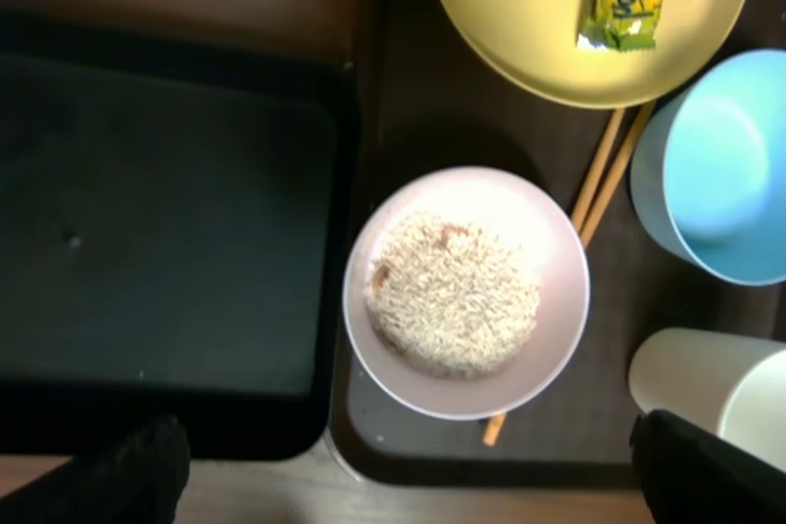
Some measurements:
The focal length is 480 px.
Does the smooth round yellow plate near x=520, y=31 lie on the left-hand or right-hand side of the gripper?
right
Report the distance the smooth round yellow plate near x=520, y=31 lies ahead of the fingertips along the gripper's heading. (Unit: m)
0.217
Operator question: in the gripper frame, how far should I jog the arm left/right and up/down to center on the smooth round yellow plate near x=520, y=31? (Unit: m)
right 0.061, then up 0.073
